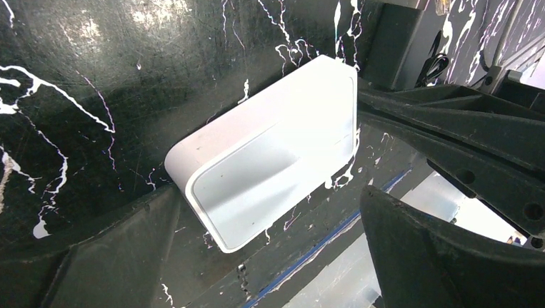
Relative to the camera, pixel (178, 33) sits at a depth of 0.116m.
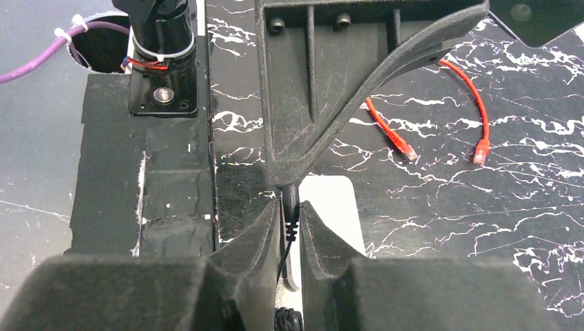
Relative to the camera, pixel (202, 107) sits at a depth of 0.334m.
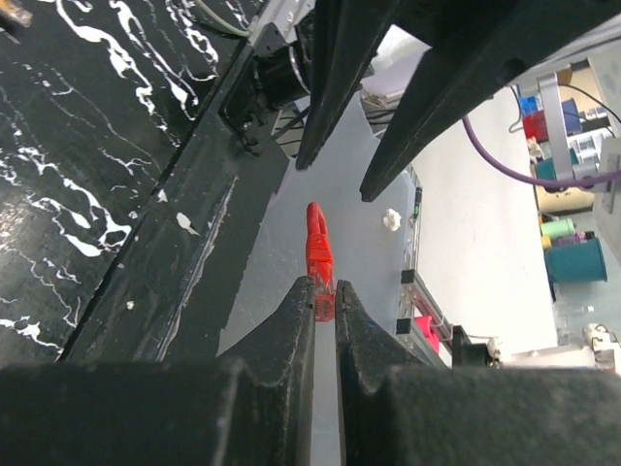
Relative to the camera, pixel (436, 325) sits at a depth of 0.907m.
